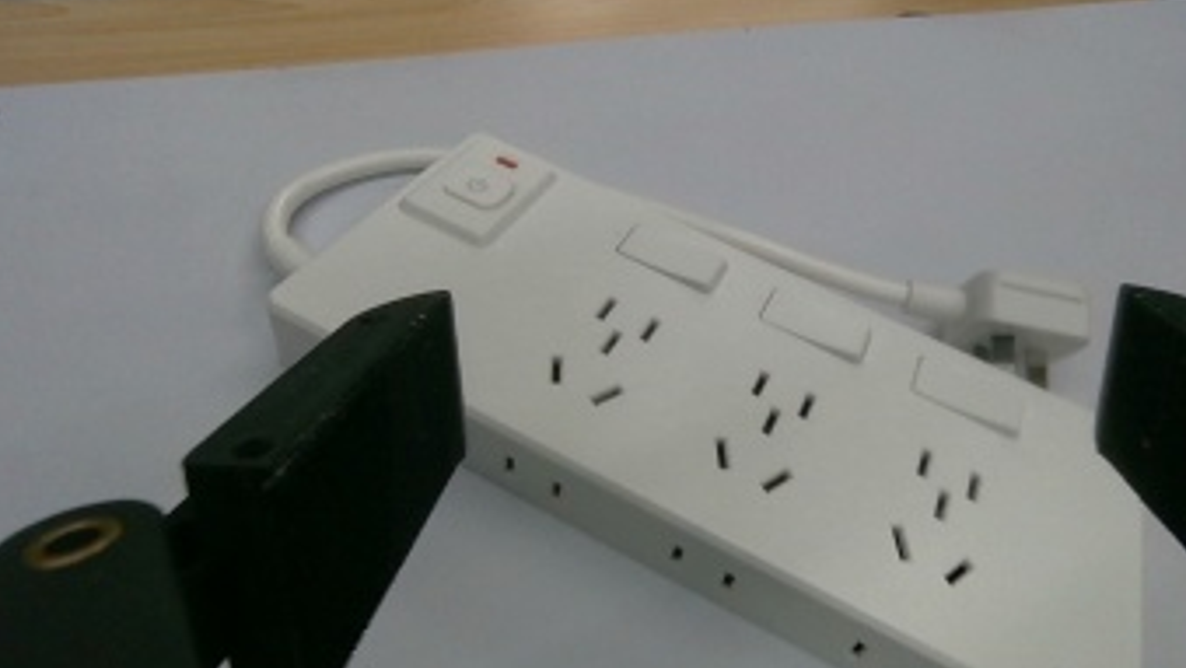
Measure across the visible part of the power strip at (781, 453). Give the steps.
True size ≈ 21.1 cm
Opposite edges: (339, 242), (1137, 624)
Size in the image = √((1137 - 339)² + (624 - 242)²) = 885 px
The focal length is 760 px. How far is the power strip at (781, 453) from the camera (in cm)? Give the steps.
Depth = focal length · true size / size in the image = 760 · 21.1 / 885 = 18.1 cm
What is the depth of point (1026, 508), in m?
0.182
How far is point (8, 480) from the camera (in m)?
0.165
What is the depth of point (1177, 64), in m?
0.438
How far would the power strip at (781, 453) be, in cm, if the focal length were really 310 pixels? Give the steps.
Depth = focal length · true size / size in the image = 310 · 21.1 / 885 = 7.4 cm
